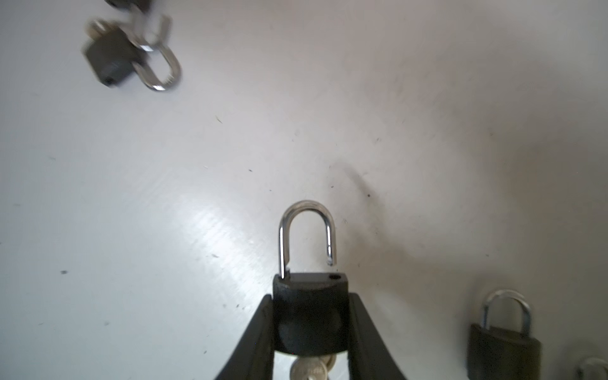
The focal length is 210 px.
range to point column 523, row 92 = 13.8 cm
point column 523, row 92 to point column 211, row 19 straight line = 22.5 cm
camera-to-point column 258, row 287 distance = 14.4 cm
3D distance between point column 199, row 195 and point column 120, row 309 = 9.5 cm
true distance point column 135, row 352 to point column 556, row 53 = 34.1 cm
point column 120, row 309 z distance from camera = 15.2 cm
